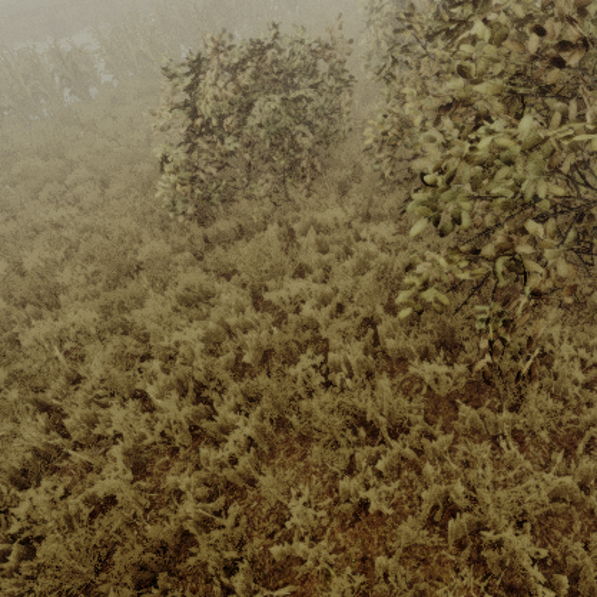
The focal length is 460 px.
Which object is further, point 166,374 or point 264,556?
point 166,374

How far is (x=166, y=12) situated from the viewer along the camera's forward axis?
15769 millimetres

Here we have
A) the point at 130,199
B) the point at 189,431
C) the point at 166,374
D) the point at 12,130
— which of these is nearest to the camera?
the point at 189,431

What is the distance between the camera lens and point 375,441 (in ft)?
14.8

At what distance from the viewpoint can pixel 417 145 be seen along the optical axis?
13.4 ft

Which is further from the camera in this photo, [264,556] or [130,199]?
[130,199]

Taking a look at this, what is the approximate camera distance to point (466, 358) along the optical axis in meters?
4.61

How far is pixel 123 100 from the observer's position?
1301cm

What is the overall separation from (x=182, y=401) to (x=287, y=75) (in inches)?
192

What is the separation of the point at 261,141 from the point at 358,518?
213 inches

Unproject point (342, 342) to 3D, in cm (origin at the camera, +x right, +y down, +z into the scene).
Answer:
(52, 47, 519)

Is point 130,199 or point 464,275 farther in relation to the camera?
point 130,199

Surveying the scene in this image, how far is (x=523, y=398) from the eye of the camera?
162 inches

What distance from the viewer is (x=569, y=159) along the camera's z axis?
3.16m

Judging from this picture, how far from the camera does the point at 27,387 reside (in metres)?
6.05

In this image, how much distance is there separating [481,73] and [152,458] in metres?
4.81

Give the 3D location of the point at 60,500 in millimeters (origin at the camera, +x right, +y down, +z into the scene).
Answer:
(-2309, 1956, 5142)

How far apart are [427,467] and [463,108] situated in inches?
125

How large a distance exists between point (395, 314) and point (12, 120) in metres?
13.2

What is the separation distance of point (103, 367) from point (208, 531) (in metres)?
2.27

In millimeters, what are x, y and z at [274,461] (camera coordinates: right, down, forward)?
(-202, 1547, 4708)

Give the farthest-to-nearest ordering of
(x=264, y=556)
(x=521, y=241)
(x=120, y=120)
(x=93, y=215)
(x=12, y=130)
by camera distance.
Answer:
(x=12, y=130) → (x=120, y=120) → (x=93, y=215) → (x=264, y=556) → (x=521, y=241)

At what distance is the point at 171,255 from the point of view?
723 centimetres
